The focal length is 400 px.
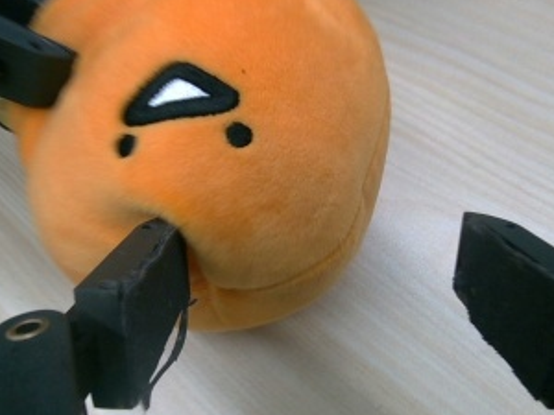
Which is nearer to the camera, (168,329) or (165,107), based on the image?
(168,329)

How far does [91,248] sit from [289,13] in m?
0.080

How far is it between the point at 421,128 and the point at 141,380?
0.185 m

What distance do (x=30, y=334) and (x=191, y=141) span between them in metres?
0.059

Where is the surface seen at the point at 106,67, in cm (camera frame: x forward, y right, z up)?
(10.9, -4.6, 3.8)

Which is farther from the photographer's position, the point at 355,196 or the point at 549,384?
the point at 355,196

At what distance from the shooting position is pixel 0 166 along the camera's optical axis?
0.214m

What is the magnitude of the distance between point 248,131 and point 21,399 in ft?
0.246

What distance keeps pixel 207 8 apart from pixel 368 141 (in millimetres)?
58

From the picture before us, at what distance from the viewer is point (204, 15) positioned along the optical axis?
10.6 centimetres

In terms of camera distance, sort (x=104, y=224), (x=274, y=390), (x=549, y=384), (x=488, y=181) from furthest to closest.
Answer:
1. (x=488, y=181)
2. (x=274, y=390)
3. (x=104, y=224)
4. (x=549, y=384)

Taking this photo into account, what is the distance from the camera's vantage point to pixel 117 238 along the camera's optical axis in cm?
9.6

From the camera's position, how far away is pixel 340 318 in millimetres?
167

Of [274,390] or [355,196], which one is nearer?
[355,196]

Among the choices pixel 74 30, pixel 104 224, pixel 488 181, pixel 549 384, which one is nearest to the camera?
pixel 549 384

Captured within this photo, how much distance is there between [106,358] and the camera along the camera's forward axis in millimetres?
67

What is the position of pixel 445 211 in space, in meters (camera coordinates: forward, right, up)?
(0.187, 0.080, -0.002)

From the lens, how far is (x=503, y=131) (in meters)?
0.205

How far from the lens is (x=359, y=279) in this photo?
0.570 ft

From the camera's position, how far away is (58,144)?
113mm

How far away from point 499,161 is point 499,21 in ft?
0.338

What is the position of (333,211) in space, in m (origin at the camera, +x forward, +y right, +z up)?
(0.114, 0.016, -0.001)

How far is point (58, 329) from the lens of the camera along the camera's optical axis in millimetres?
62
